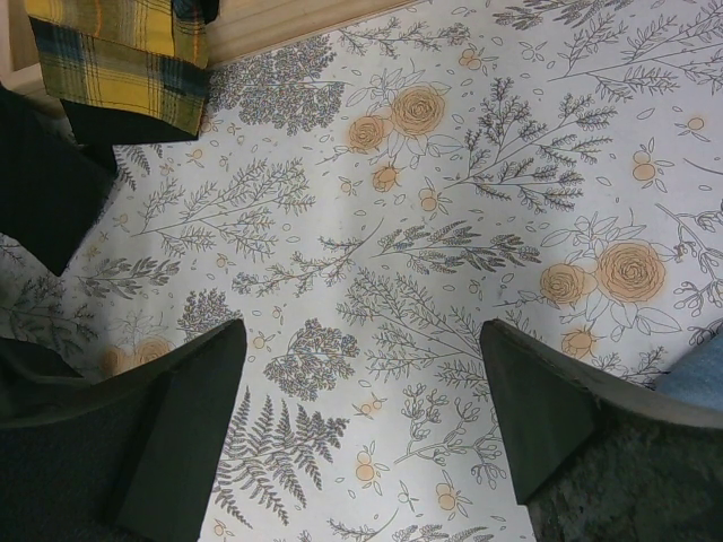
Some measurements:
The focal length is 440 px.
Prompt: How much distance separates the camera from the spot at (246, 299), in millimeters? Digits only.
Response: 344

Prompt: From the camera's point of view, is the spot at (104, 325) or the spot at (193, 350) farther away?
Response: spot at (104, 325)

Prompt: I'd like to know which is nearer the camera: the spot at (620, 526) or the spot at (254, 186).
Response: spot at (620, 526)

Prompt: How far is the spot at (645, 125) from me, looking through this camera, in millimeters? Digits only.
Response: 284

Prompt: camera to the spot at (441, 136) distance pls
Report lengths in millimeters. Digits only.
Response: 319

